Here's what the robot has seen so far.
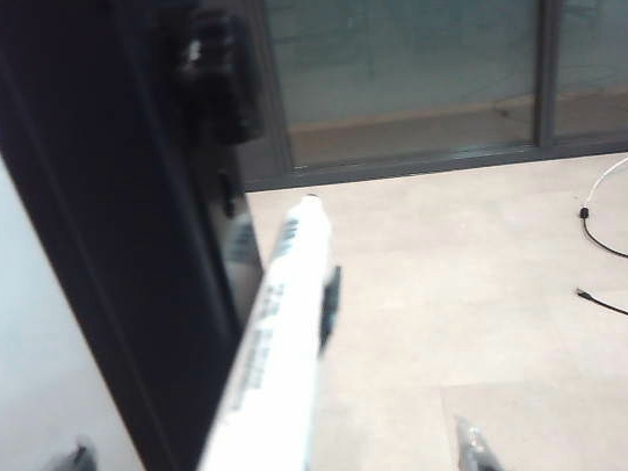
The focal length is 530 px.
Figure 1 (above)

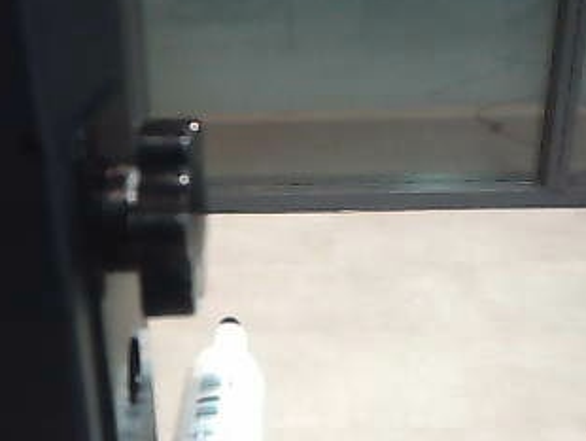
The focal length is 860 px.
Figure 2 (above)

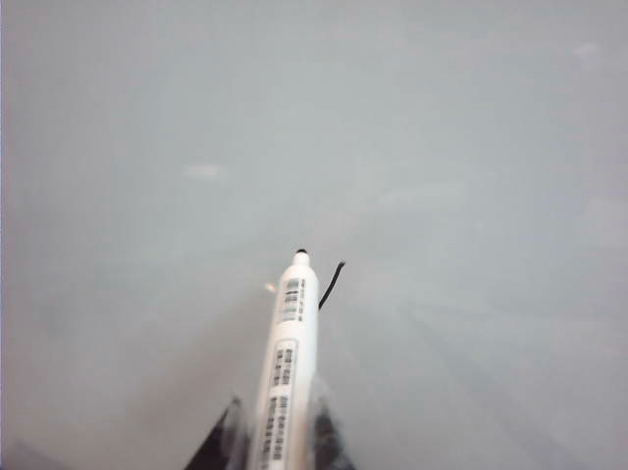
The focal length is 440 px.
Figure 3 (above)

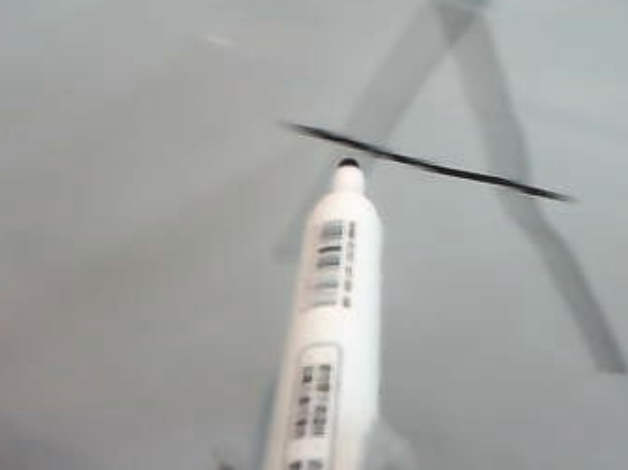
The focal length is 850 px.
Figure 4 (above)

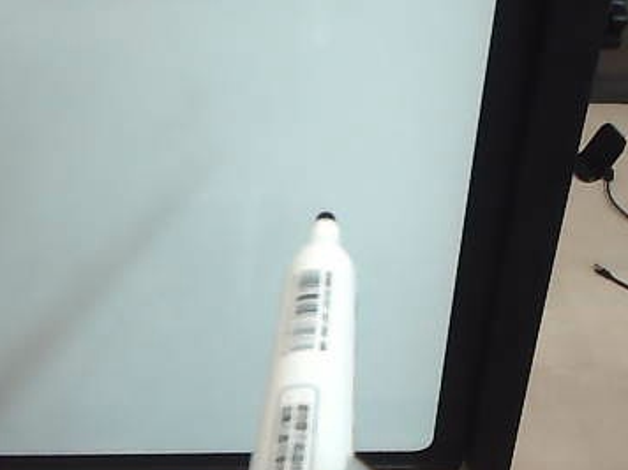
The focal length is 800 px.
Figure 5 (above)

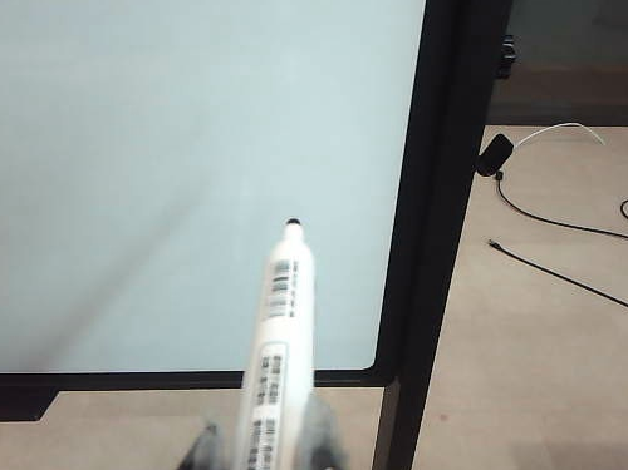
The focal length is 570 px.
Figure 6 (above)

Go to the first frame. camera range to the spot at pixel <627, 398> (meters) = 1.07
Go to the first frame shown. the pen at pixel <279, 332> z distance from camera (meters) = 0.09
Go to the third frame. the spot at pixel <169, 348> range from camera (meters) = 0.37
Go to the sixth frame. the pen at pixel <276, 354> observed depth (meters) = 0.11
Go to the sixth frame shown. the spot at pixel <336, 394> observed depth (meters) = 1.21
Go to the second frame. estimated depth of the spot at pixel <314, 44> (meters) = 2.04
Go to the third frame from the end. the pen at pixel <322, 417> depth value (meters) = 0.10
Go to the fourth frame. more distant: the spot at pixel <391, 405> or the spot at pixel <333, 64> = spot at pixel <391, 405>
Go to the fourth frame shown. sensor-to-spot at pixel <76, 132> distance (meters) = 0.29
